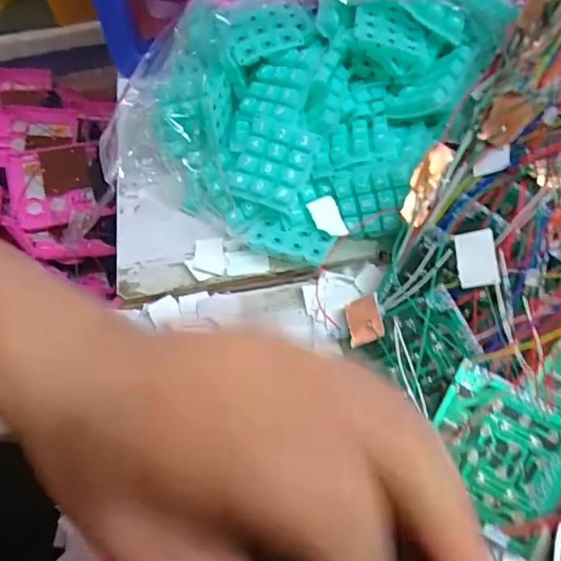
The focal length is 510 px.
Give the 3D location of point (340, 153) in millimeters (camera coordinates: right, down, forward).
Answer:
(40, -85, 339)

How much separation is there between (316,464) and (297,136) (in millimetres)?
269

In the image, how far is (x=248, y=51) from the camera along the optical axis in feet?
1.15

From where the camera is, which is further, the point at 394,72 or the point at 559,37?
the point at 394,72

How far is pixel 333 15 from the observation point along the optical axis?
0.35 m

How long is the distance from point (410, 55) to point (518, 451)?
0.837 ft

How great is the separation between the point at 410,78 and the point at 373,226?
0.11 m

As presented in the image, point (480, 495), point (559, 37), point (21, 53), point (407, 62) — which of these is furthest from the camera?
point (21, 53)

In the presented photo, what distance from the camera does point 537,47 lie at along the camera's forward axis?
30.1cm

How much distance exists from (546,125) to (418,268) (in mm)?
101

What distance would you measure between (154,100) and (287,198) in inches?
4.49

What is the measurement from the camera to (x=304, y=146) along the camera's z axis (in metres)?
0.34

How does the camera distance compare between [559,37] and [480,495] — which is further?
[559,37]

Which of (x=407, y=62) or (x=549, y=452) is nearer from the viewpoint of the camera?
(x=549, y=452)

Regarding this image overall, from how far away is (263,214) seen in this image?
35.5 cm

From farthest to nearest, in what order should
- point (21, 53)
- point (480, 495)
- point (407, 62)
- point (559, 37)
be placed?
point (21, 53), point (407, 62), point (559, 37), point (480, 495)

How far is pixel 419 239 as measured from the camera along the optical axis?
31.1cm

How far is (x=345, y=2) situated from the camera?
340 millimetres

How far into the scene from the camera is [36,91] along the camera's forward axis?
95.9cm

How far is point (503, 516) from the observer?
254 millimetres

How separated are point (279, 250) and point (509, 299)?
0.14 metres

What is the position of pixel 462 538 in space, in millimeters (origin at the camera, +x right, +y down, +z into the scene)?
(41, 58, 117)

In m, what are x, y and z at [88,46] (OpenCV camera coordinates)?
(-0.389, -0.475, 1.014)
